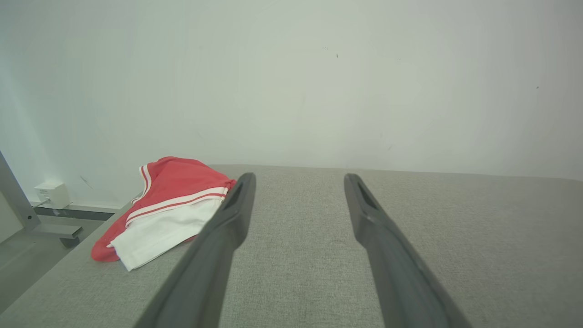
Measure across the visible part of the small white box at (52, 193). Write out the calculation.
Physical size ≈ 11.7 cm
Opposite edges: (47, 180), (60, 209)
Size in pixels = √((60 − 47)² + (209 − 180)²) = 32 px
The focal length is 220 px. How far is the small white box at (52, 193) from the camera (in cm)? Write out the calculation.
Distance = focal length × physical size / size in pixels = 220 × 11.7 / 32 = 80.4 cm
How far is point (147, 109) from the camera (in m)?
0.655
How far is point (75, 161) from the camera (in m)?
0.745
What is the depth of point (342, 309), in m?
0.214
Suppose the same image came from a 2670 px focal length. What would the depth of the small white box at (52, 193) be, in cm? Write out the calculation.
Distance = focal length × physical size / size in pixels = 2670 × 11.7 / 32 = 976.2 cm
